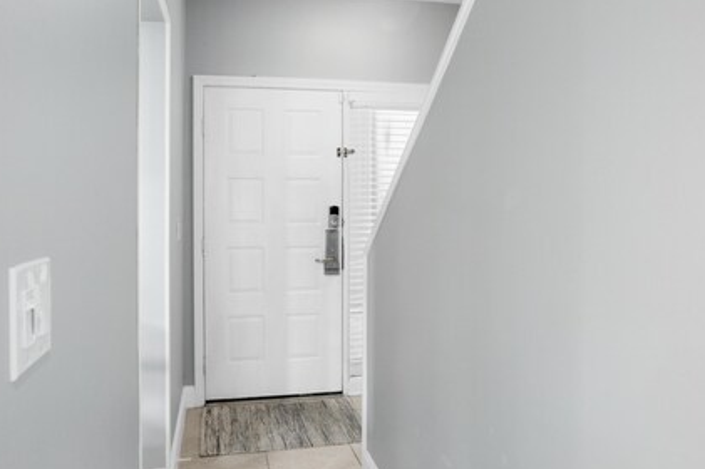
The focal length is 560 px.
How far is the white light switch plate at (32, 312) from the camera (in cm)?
70.8
